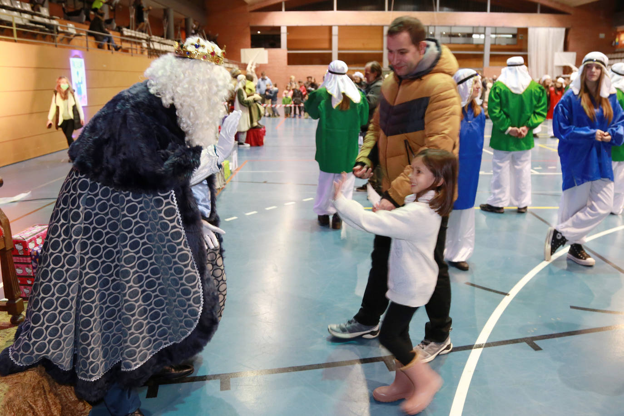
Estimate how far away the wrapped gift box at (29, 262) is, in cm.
303.7
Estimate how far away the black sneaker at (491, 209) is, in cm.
616.8
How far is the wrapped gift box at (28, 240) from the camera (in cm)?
307.2
